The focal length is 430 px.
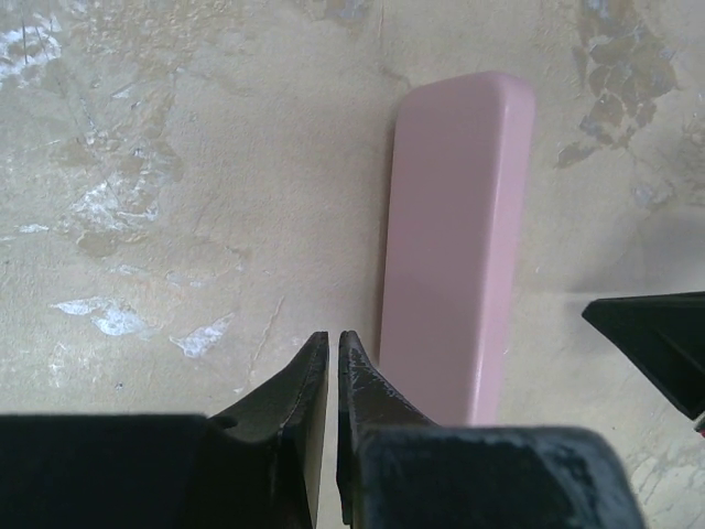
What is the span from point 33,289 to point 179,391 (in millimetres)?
77

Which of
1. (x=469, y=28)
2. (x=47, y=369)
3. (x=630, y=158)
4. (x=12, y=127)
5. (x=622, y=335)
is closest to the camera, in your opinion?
(x=12, y=127)

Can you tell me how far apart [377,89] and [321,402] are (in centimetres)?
17.4

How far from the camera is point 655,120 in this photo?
29.4 cm

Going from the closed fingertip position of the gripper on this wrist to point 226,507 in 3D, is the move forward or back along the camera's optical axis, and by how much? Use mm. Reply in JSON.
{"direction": "back", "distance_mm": 111}

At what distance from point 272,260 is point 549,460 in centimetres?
19.1

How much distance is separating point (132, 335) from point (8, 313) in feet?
0.156

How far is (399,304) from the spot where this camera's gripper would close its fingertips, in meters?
0.068

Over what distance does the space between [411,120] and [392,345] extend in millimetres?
108

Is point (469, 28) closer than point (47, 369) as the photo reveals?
No

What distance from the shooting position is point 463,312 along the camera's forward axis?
17.1 cm

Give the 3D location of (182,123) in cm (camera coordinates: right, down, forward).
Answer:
(-7.6, -6.3, 18.5)

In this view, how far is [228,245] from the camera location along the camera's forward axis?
20.3 cm

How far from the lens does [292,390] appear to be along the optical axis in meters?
0.091

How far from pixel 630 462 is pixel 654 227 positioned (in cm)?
20.9

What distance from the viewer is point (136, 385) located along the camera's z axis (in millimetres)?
201

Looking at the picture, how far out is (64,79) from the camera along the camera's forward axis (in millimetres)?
166

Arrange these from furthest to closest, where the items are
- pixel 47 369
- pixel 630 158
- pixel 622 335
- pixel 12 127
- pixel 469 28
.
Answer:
pixel 630 158 > pixel 622 335 > pixel 469 28 > pixel 47 369 > pixel 12 127

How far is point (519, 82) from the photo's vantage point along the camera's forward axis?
0.151 meters

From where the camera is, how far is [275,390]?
91 millimetres

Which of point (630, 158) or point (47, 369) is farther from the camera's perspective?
point (630, 158)

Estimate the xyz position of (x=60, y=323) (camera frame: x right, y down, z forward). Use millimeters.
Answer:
(-129, 24, 183)

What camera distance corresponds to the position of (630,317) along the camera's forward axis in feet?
0.819

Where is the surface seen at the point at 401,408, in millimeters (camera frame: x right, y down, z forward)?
(8, 27, 82)

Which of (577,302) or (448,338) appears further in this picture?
(577,302)

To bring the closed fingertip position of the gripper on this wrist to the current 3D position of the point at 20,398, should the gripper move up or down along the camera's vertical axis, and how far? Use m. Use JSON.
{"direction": "down", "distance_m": 0.031}

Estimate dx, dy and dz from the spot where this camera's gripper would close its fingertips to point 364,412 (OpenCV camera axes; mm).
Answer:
(9, 2, -68)
